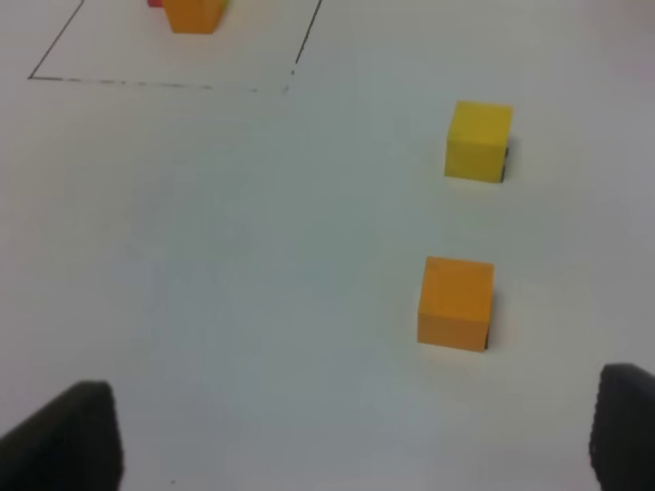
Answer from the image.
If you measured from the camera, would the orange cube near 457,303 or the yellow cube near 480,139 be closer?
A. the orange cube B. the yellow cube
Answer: A. the orange cube
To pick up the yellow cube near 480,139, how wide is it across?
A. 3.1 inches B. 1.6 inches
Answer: B. 1.6 inches
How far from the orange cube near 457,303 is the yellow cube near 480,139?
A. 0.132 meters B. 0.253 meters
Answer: A. 0.132 meters
